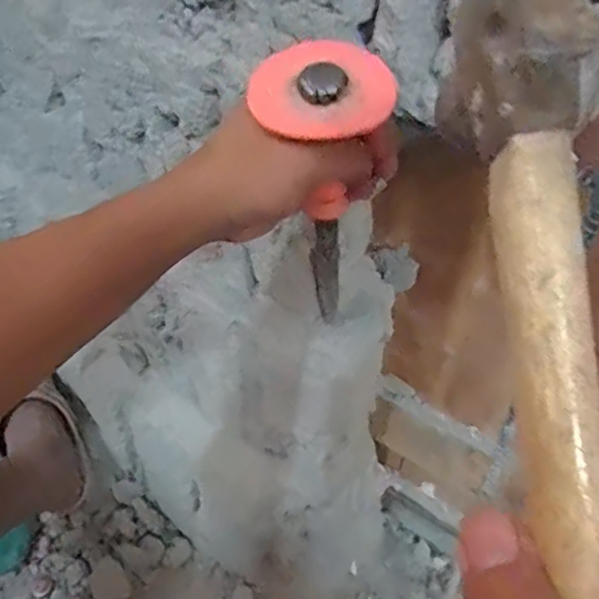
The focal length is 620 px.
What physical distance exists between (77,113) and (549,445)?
1.851ft

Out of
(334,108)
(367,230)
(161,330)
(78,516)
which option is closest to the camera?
(334,108)

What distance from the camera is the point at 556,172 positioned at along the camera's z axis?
0.15 meters

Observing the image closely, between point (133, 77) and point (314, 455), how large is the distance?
0.39 m

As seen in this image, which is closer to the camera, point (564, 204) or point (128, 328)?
point (564, 204)

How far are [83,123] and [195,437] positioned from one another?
37.9 centimetres

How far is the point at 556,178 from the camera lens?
6.09 inches

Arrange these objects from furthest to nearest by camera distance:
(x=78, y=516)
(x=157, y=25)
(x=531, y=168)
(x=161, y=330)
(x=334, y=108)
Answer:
(x=78, y=516) > (x=161, y=330) > (x=157, y=25) > (x=334, y=108) > (x=531, y=168)

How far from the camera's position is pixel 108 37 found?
0.49 metres

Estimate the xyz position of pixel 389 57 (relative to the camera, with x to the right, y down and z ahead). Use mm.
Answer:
(50, -135, 344)

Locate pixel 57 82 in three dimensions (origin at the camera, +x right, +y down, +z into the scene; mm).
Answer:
(-230, -207, 586)

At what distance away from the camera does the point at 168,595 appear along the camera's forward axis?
824 millimetres

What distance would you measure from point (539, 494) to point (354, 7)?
0.959 feet

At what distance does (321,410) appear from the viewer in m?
0.56

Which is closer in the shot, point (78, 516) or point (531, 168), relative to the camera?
point (531, 168)

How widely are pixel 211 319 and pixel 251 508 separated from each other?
242mm

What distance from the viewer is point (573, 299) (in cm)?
15.3

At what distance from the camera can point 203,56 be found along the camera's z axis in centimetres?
44.2

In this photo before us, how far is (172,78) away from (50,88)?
20.2cm

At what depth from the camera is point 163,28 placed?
45.2cm

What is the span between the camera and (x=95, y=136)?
0.59m

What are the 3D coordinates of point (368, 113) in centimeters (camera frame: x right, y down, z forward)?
(3.3, -9.0, 29.9)

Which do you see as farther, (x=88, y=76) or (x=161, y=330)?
(x=161, y=330)
